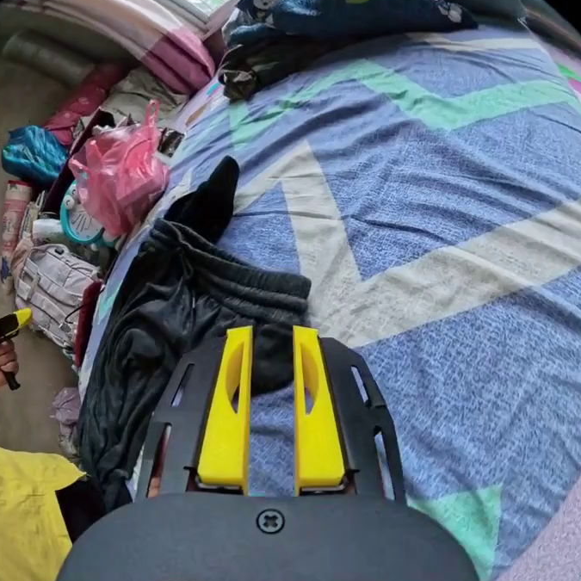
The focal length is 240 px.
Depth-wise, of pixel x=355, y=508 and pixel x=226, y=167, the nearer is pixel x=355, y=508.
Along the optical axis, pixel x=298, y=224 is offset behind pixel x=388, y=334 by 8.9 centimeters.
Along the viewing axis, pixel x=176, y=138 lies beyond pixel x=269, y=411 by 56.8 centimeters.
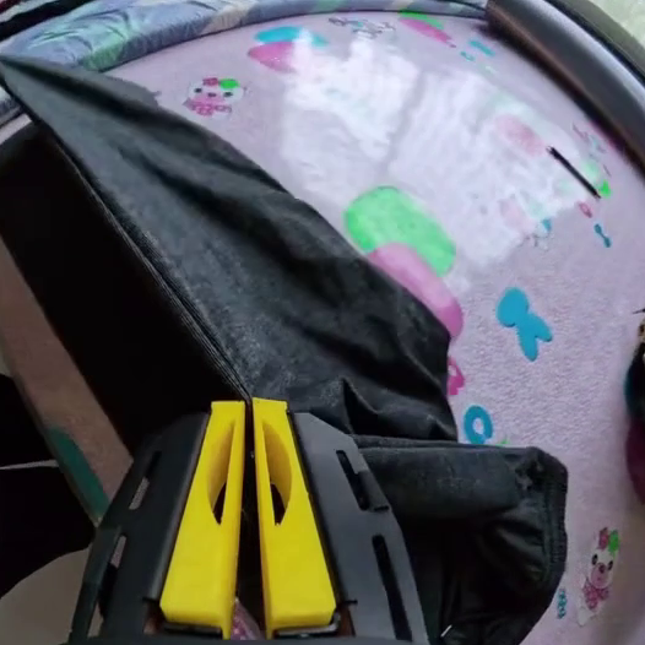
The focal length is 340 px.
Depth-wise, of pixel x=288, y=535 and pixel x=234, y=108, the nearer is pixel x=288, y=535.
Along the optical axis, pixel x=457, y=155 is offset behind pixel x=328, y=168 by 7.3 centimeters.
